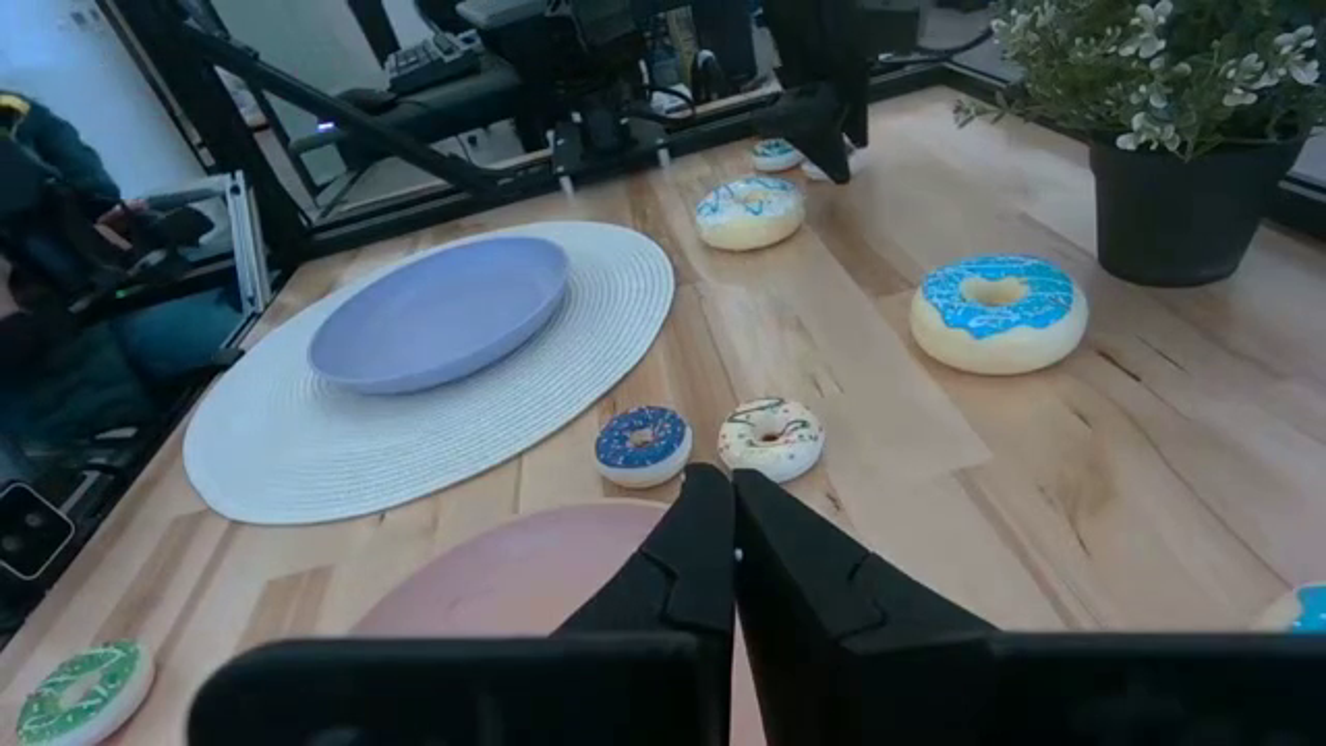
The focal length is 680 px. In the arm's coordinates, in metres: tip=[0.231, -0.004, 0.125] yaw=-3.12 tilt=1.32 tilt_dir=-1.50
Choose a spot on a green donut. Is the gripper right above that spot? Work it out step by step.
Green donut: at (85, 701)
Where the gripper would land: below the image
Gap right in the image ≈ -0.281 m
Gap up in the image ≈ 0.069 m
Image right, in the arm's axes = (cos(yaw), sin(yaw)) = (cos(-3.12), sin(-3.12)) = (-1.000, -0.022)
Image up, in the arm's axes = (-sin(yaw), cos(yaw)) = (0.022, -1.000)
Move = gap right * image right + gap up * image up = -0.281 * (-1.000, -0.022) + 0.069 * (0.022, -1.000) = (0.283, -0.063) m
Target = tip + move = (0.231, -0.004) + (0.283, -0.063) = (0.514, -0.067) m
Length of the move = sqrt(0.283^2 + (-0.063)^2) = 0.290 m
Lined up (within 0.02 m)? 0.290 >= 0.02, so no
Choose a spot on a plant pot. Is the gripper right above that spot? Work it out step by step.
Plant pot: at (1182, 210)
Where the gripper would land: below the image
Gap right in the image ≈ 0.226 m
Gap up in the image ≈ 0.234 m
Image right, in the arm's axes = (cos(yaw), sin(yaw)) = (cos(-3.12), sin(-3.12)) = (-1.000, -0.022)
Image up, in the arm's axes = (-sin(yaw), cos(yaw)) = (0.022, -1.000)
Move = gap right * image right + gap up * image up = 0.226 * (-1.000, -0.022) + 0.234 * (0.022, -1.000) = (-0.221, -0.239) m
Target = tip + move = (0.231, -0.004) + (-0.221, -0.239) = (0.010, -0.243) m
Length of the move = sqrt((-0.221)^2 + (-0.239)^2) = 0.326 m
Lined up (within 0.02 m)? 0.326 >= 0.02, so no
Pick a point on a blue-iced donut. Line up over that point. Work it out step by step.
Blue-iced donut: at (643, 448)
Where the gripper would land: below the image
Gap right in the image ≈ -0.047 m
Gap up in the image ≈ 0.167 m
Image right, in the arm's axes = (cos(yaw), sin(yaw)) = (cos(-3.12), sin(-3.12)) = (-1.000, -0.022)
Image up, in the arm's axes = (-sin(yaw), cos(yaw)) = (0.022, -1.000)
Move = gap right * image right + gap up * image up = -0.047 * (-1.000, -0.022) + 0.167 * (0.022, -1.000) = (0.051, -0.166) m
Target = tip + move = (0.231, -0.004) + (0.051, -0.166) = (0.282, -0.170) m
Length of the move = sqrt(0.051^2 + (-0.166)^2) = 0.174 m
Lined up to begin with (within 0.02 m)? 0.174 >= 0.02, so no
